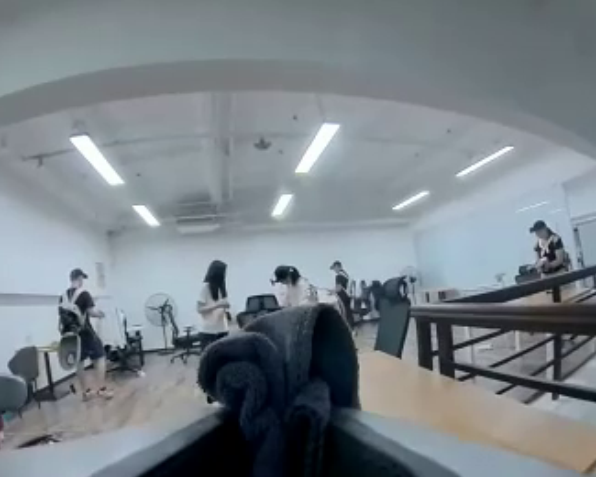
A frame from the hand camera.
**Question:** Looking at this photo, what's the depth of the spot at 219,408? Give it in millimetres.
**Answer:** 83

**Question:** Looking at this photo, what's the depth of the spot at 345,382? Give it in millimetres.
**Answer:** 96

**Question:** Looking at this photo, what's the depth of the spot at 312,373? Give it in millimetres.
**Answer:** 92

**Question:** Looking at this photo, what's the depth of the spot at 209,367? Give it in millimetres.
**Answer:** 90

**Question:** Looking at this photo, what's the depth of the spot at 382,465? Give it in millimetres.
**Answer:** 60

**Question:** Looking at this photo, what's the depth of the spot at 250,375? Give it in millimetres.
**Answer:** 85

